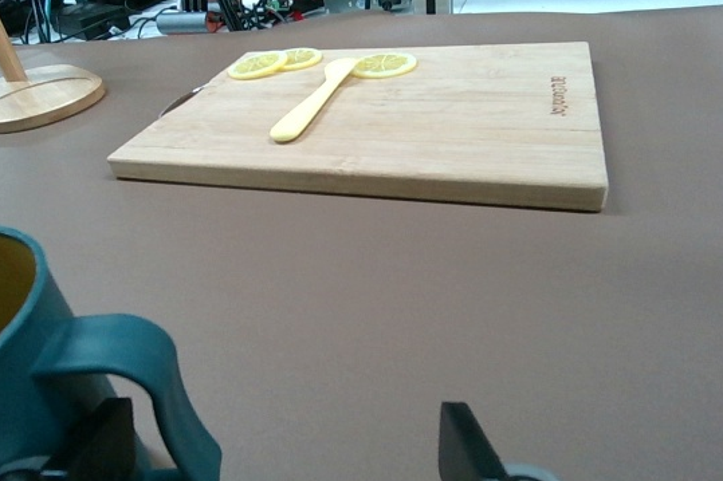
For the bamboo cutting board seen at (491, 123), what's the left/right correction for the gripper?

0.122 meters to the right to line up with the bamboo cutting board seen at (491, 123).

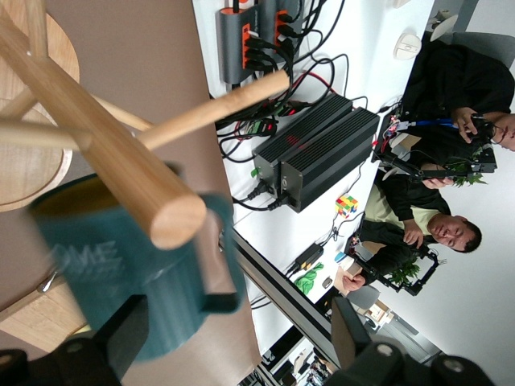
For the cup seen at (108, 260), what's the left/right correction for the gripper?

0.059 meters to the left to line up with the cup seen at (108, 260).

